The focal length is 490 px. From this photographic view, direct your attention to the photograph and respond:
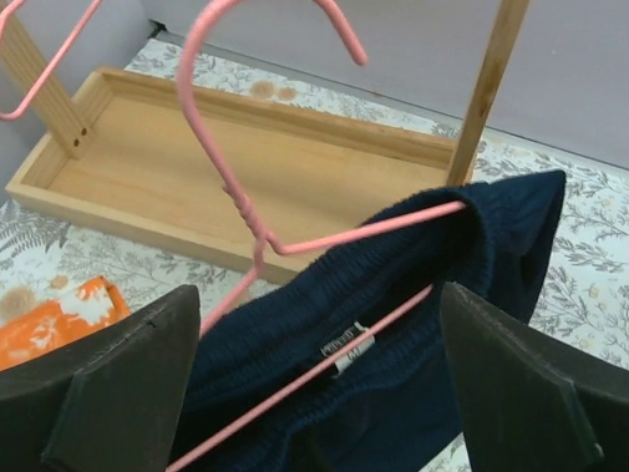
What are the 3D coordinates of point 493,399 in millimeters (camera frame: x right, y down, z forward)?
(37, 34, 101)

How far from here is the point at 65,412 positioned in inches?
2.85

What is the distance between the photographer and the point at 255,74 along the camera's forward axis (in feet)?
2.58

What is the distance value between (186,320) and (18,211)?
66.9cm

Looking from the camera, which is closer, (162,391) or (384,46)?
(162,391)

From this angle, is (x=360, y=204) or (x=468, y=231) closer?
(x=468, y=231)

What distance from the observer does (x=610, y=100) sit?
60.7cm

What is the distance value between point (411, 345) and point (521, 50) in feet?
1.58

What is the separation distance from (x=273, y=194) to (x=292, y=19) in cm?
27.5

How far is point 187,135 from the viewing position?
0.72 m

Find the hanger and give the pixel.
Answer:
(252,228)

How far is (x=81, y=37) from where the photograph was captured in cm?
75.9

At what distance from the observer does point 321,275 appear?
29.8 centimetres

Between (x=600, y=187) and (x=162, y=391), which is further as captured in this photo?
(x=600, y=187)

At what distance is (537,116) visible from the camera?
0.68 m

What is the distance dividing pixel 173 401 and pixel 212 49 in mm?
802

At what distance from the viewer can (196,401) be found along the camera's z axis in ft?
0.89

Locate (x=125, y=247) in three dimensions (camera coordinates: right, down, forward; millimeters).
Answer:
(-247, 14, 643)
